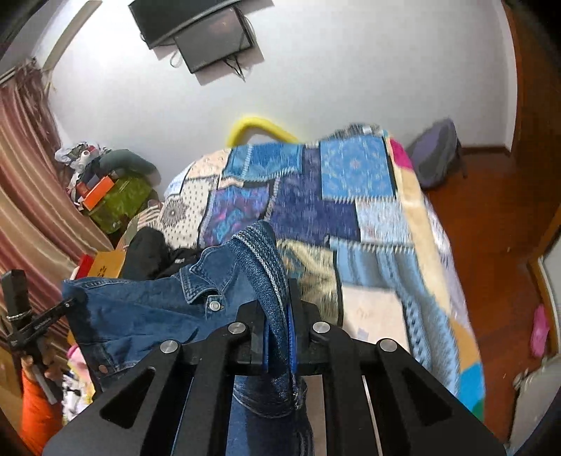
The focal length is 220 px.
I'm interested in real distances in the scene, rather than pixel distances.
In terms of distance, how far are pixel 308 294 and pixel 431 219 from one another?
45.4 cm

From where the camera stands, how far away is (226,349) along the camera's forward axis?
64 mm

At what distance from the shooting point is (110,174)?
3.877 feet

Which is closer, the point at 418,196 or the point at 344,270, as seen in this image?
the point at 344,270

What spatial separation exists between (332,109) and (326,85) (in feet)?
0.532

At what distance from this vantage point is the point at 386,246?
1.313ft

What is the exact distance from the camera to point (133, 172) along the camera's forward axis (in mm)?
1393

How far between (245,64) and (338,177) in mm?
961

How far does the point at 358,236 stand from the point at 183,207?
47.9cm

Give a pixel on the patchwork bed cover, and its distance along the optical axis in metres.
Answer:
[368, 218], 0.467 metres

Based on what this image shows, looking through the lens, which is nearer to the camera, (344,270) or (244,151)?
(344,270)

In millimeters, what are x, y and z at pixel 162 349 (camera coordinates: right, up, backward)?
(-39, -41, -61)

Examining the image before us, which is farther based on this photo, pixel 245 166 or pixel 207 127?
pixel 207 127

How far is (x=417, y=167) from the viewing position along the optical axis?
99.0 centimetres

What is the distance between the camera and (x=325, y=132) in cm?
124.6

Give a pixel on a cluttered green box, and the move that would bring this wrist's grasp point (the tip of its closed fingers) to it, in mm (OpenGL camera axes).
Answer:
(119,200), offset (-1120, 273, -1146)

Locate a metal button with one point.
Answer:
(215, 305)

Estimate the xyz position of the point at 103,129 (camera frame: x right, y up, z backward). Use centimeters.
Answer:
(-138.8, 84.8, -120.6)

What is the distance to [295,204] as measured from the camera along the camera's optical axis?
51.6cm

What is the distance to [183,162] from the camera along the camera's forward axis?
1471 mm
